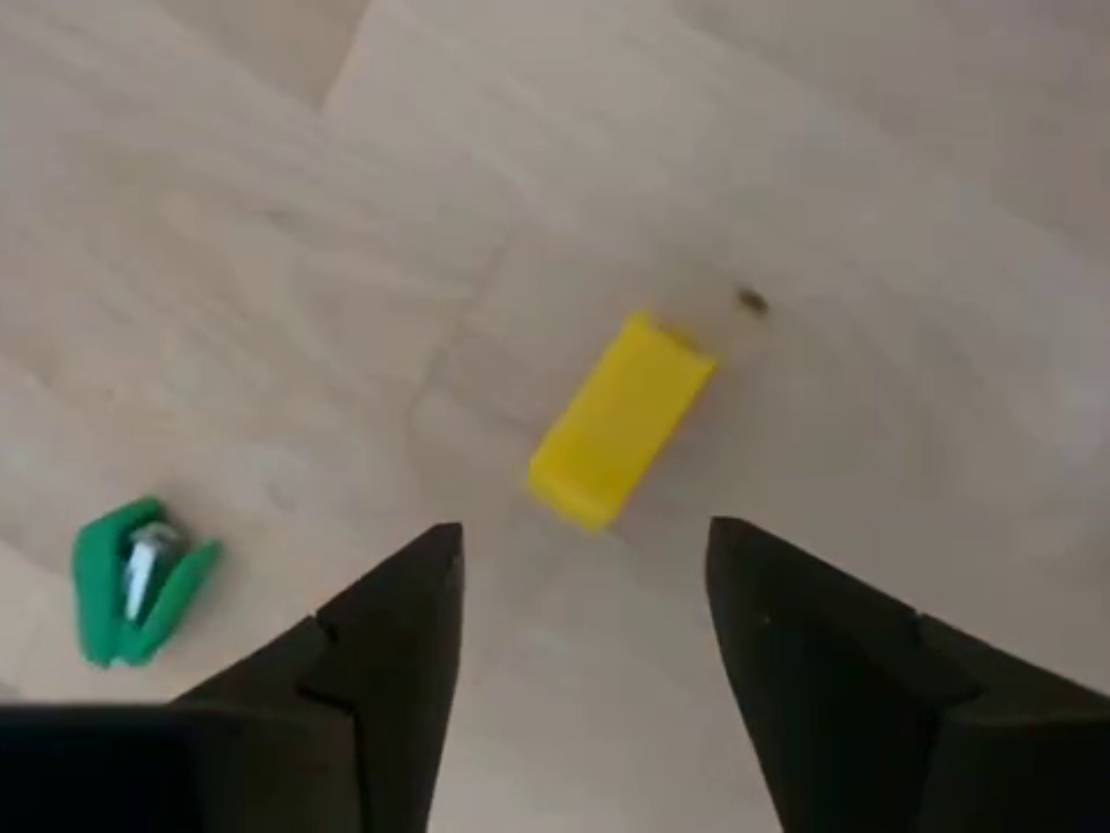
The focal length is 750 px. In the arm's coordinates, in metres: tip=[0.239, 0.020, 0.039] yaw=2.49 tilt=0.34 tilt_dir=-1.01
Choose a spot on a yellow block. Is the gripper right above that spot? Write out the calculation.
Yellow block: at (618, 422)
Going straight down, the gripper lands at: (614, 497)
Error right in the image ≈ 0.000 m
Error up in the image ≈ 0.012 m
Image right, in the arm's axes = (cos(yaw), sin(yaw)) = (cos(2.49), sin(2.49)) = (-0.795, 0.606)
Image up, in the arm's axes = (-sin(yaw), cos(yaw)) = (-0.606, -0.795)
Move = error right × image right + error up × image up = 0.000 × (-0.795, 0.606) + 0.012 × (-0.606, -0.795) = (-0.007, -0.010) m
New position = tip + move = (0.239, 0.020) + (-0.007, -0.010) = (0.232, 0.010) m
Length of the move = √((-0.007)² + (-0.010)²) = 0.012 m
Lined up (within 0.02 m)? 0.012 < 0.02, so yes
